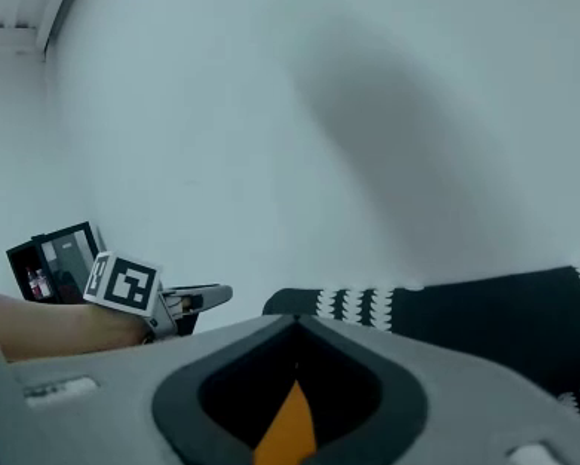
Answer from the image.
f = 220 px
Input: Say the depth of the point at [100, 158].
1. 54.2in
2. 121.0in
3. 81.0in
4. 36.2in
Output: 4
Input: Say the depth of the point at [413, 64].
1. 7.2in
2. 4.2in
3. 2.4in
4. 12.3in
Output: 4
Input: Say the depth of the point at [304, 256].
1. 93.8in
2. 45.9in
3. 22.5in
4. 11.0in
Output: 3
Input: Say the depth of the point at [352, 70].
1. 14.3in
2. 30.2in
Output: 1
Input: Say the depth of the point at [309, 167].
1. 28.1in
2. 61.8in
3. 41.6in
4. 18.9in
Output: 4
Input: Say the depth of the point at [251, 288].
1. 46.9in
2. 27.6in
Output: 2
